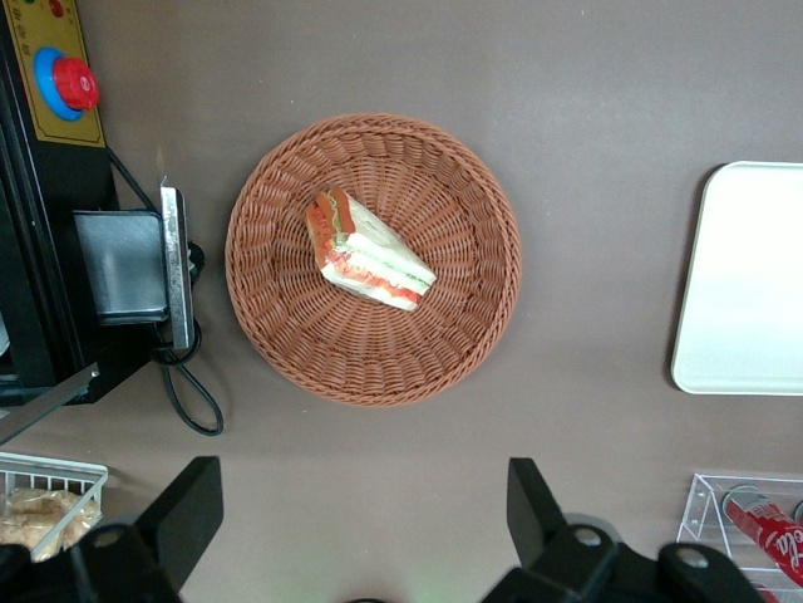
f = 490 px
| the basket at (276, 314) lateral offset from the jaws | 12.4cm left |
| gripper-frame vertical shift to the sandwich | 5.7cm up |
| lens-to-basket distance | 52.4cm |
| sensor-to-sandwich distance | 41.3cm |
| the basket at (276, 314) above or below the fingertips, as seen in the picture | above |
